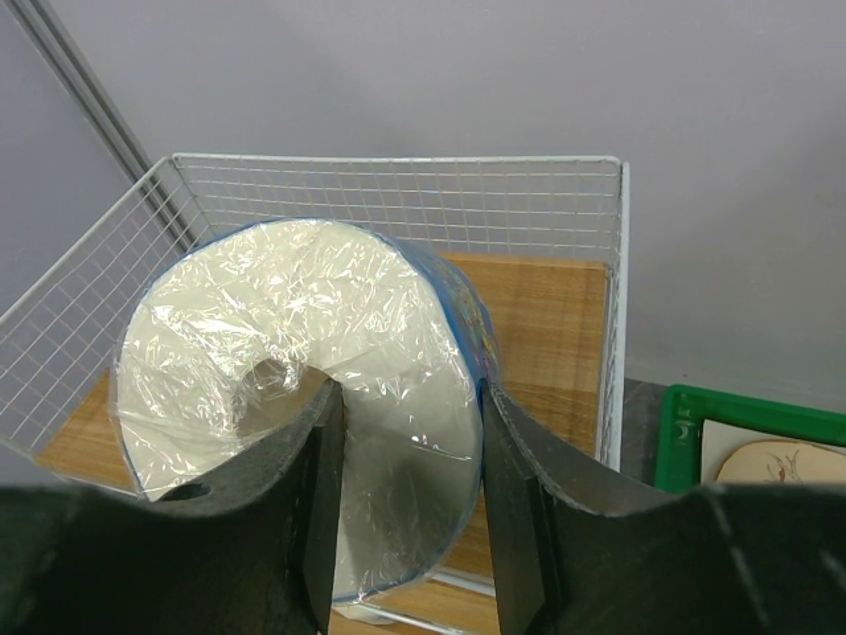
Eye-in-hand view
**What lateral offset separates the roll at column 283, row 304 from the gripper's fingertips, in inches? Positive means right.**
-1.4

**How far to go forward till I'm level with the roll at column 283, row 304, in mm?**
14

